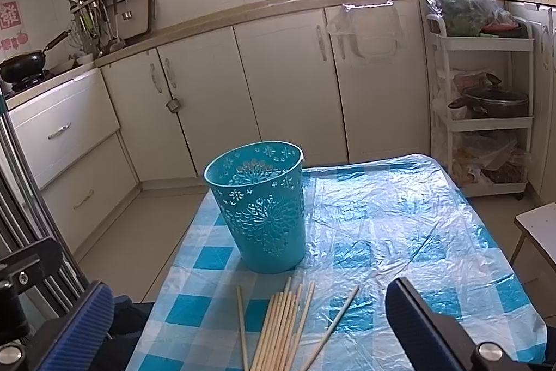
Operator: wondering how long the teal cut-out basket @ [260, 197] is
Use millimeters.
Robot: 192 mm or so.
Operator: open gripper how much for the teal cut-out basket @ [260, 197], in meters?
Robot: About 0.113 m.
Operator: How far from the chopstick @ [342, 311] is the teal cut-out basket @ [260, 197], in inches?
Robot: It comes to 6.9 in.
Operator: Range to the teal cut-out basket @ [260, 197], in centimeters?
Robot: It's roughly 40.9 cm from the lens.
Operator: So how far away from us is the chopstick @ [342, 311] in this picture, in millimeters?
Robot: 387 mm or so.
